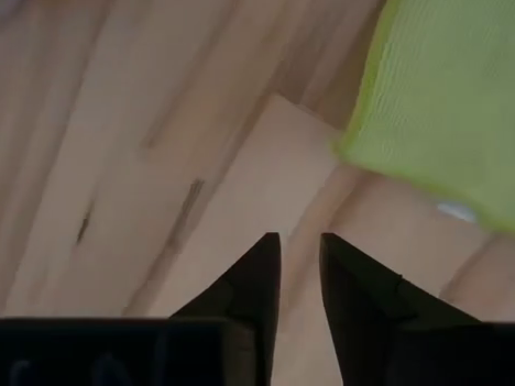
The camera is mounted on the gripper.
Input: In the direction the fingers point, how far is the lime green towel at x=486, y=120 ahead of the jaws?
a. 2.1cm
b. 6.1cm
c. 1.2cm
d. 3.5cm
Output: b. 6.1cm
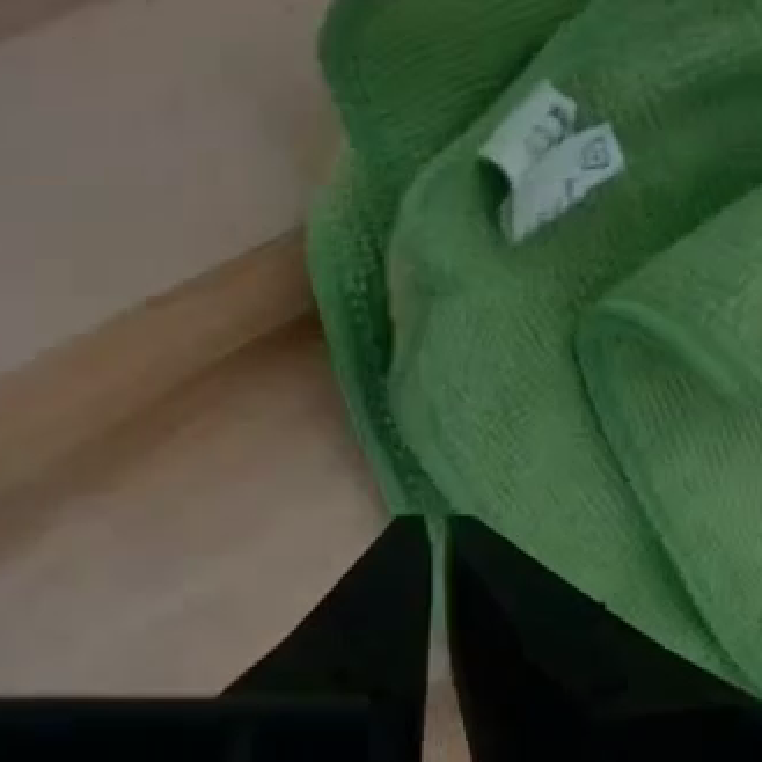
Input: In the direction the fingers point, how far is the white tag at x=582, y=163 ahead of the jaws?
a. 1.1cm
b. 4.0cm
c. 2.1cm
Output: b. 4.0cm
